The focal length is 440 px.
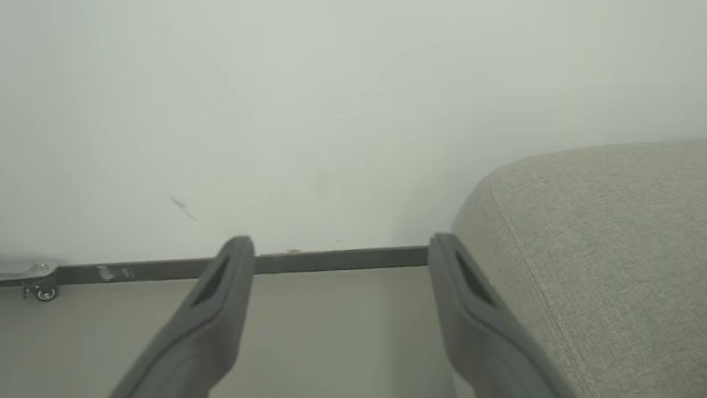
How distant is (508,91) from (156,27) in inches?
21.45

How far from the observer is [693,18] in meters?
0.675

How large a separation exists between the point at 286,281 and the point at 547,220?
60.5 centimetres

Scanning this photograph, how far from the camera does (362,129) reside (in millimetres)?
769

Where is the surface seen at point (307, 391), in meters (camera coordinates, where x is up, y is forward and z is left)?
(-0.306, 0.673, 0.071)

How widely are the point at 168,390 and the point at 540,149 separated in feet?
2.620

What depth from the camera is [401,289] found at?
34.04 inches

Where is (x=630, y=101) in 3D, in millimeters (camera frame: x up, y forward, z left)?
(146, 741, -425)

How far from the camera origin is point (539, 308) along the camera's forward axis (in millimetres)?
340

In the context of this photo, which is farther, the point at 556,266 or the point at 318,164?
the point at 318,164

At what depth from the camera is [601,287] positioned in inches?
12.74

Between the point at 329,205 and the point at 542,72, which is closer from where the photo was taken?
the point at 542,72

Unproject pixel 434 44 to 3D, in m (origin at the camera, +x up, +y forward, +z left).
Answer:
(0.222, 0.702, -0.116)

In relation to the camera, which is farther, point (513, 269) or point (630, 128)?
point (630, 128)

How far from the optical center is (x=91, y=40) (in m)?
0.703

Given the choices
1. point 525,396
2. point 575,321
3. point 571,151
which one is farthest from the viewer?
point 571,151

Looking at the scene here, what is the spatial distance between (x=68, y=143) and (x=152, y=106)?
188 millimetres

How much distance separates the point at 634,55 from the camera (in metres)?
0.705

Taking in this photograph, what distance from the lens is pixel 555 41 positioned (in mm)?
699

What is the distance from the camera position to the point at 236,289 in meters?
0.094

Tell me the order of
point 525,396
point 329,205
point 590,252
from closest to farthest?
point 525,396, point 590,252, point 329,205

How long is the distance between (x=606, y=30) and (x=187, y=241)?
785 mm

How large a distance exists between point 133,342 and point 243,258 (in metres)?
0.816
